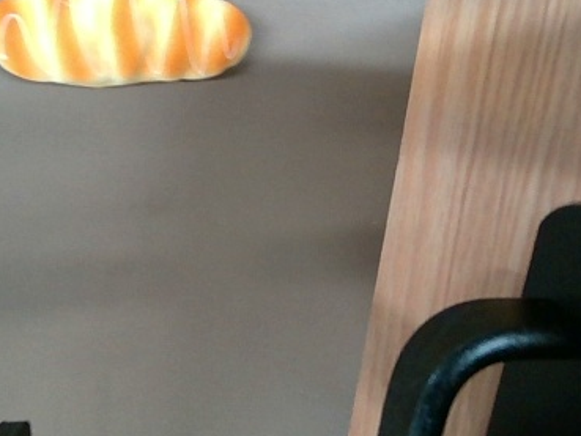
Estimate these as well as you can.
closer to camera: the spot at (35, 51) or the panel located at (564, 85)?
the panel located at (564, 85)

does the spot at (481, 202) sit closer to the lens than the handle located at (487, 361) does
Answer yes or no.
no

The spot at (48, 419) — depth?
around 38.7 cm

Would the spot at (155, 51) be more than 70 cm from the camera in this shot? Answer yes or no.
no

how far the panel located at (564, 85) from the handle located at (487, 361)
around 6.8 cm

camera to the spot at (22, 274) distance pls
around 35.4 cm

